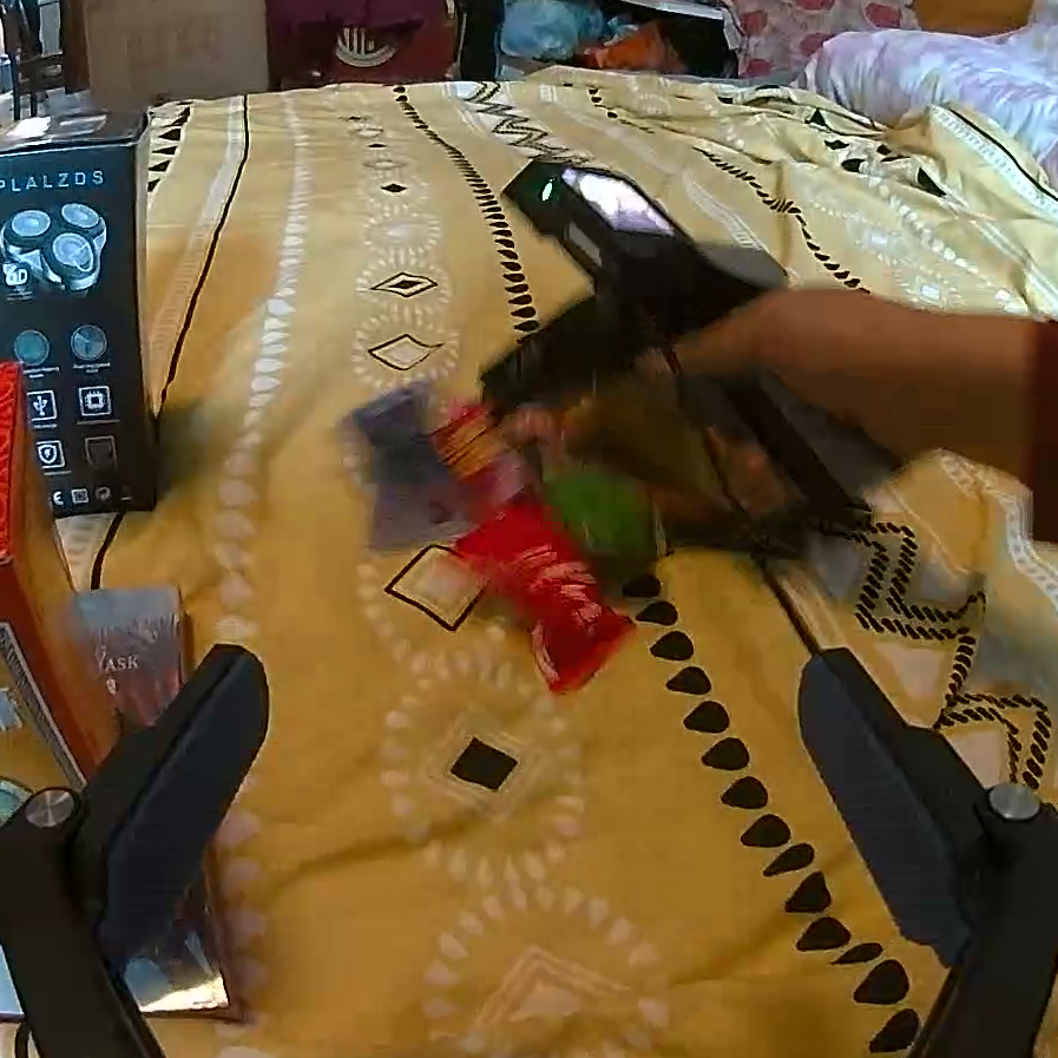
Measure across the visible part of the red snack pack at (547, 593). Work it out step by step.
Actual size ≈ 8.0 cm
Opposite edges: (493, 516), (598, 667)
Size in pixels = √((598 - 493)² + (667 - 516)²) = 184 px
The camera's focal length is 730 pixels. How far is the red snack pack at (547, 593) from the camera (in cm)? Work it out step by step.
Depth = focal length · actual size / size in pixels = 730 · 8.0 / 184 = 31.7 cm
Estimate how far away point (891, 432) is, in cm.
26.2
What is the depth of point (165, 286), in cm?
49.6
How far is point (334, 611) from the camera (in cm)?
28.8
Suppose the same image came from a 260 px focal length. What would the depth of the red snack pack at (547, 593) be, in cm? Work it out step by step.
Depth = focal length · actual size / size in pixels = 260 · 8.0 / 184 = 11.3 cm
